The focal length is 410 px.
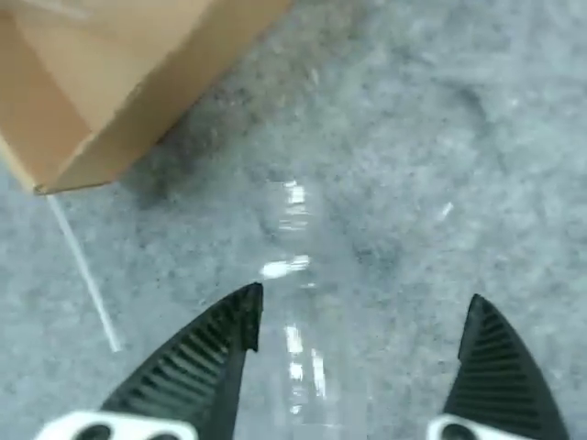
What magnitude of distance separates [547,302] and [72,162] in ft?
0.546

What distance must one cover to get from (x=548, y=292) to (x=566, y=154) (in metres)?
0.045

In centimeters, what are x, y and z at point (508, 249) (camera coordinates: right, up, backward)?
(6.8, -1.0, -13.7)

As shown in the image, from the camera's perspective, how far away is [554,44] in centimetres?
12.0

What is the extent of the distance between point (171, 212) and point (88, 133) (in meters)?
0.049

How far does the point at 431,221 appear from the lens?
14.3cm

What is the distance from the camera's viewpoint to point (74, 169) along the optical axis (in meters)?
0.147

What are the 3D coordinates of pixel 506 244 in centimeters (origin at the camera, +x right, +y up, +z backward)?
(6.7, -0.8, -13.7)

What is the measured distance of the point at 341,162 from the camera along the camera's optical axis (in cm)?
14.9

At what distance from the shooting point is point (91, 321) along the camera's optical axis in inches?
8.33

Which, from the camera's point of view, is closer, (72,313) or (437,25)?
(437,25)

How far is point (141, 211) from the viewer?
7.30 inches

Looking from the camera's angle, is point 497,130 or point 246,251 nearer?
point 497,130

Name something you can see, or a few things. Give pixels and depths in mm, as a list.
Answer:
- tube [84,276]: 206 mm

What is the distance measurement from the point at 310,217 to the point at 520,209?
0.072 metres

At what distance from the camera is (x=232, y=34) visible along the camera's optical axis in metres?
0.137

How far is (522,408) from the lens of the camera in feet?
0.257

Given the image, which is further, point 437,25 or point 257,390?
point 257,390
